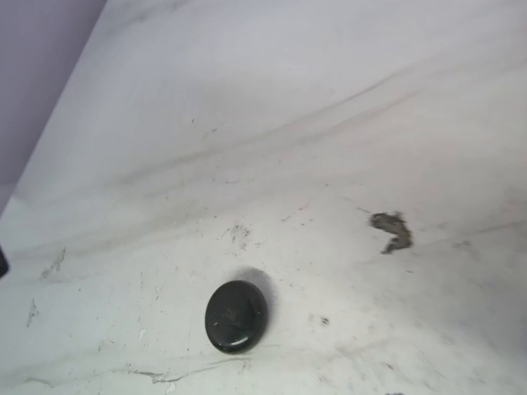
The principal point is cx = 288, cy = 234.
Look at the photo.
What translation vector, in inches, points from the camera to the dark stain? Axes: x right, y down, z forward.
2.8, 0.0, 8.5
